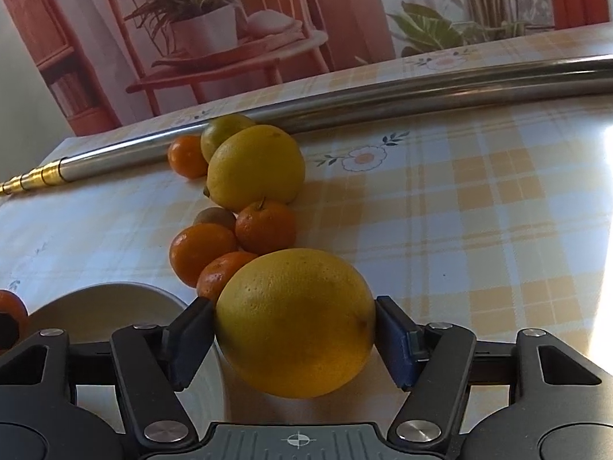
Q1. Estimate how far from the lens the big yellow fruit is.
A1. Roughly 12 centimeters

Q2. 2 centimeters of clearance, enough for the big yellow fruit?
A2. No

